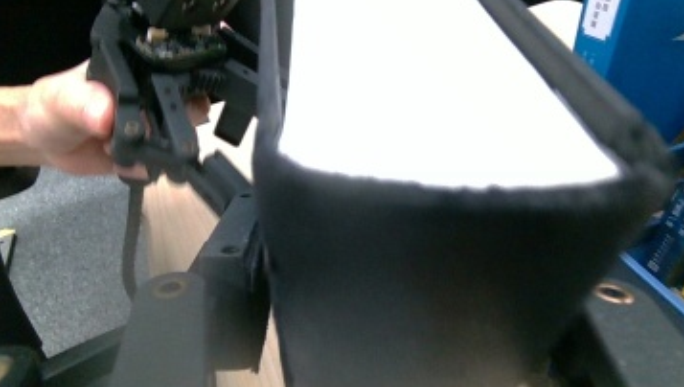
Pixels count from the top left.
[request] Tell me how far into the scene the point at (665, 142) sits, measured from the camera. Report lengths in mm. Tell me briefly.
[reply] Estimated at 264 millimetres.
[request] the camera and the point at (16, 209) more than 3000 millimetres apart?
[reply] no
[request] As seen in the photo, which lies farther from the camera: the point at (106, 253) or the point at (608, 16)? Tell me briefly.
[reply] My answer is the point at (106, 253).
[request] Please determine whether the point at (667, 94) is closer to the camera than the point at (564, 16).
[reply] yes
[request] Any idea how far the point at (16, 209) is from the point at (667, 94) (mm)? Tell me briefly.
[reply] I'd say 1813 millimetres.
